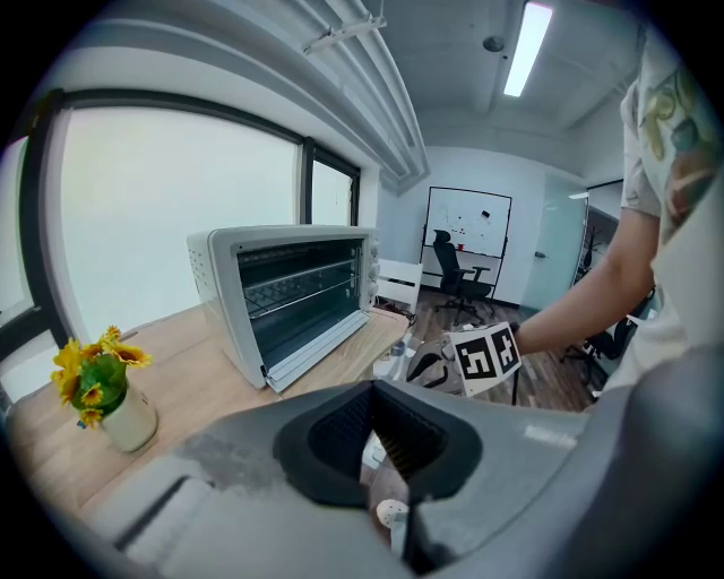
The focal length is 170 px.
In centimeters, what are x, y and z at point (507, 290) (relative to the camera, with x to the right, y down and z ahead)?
(223.1, -5.6, 223.7)

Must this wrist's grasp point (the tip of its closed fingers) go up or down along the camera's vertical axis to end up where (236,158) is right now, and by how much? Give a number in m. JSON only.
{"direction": "up", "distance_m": 0.907}

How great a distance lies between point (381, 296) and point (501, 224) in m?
2.206

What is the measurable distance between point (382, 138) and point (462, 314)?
7.546 ft

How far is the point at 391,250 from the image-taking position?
280.8 cm

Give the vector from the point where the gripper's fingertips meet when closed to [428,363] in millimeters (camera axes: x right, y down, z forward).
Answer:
(110, 79, 188)

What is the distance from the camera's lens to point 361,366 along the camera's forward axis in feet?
1.139

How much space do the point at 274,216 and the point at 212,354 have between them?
1179mm

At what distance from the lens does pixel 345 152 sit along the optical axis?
1387 mm

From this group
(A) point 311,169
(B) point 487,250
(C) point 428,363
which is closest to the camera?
(C) point 428,363

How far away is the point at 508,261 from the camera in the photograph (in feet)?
6.933

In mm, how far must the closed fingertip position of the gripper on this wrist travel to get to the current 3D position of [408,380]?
242

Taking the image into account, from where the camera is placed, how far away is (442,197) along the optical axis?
2.134 metres

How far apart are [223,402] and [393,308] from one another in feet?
2.869

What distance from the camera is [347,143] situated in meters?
1.202

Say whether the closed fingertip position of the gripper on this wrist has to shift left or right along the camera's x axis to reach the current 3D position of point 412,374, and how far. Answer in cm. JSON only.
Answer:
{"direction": "right", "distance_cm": 8.1}

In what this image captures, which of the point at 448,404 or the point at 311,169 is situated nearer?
the point at 448,404

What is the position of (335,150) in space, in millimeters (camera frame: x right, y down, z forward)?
(-291, -1383, 1356)

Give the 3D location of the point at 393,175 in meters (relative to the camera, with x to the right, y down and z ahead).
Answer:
(0.412, -1.764, 2.240)

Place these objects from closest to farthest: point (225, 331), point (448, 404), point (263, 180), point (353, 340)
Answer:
point (448, 404) < point (225, 331) < point (353, 340) < point (263, 180)

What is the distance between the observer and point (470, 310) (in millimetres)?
2133

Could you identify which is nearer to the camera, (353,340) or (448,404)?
(448,404)

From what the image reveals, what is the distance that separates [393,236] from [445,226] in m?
0.840

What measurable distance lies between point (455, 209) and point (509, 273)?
1281 mm

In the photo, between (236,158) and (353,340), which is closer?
(353,340)

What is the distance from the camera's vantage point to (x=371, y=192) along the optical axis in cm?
190.8

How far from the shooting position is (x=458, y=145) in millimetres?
1891
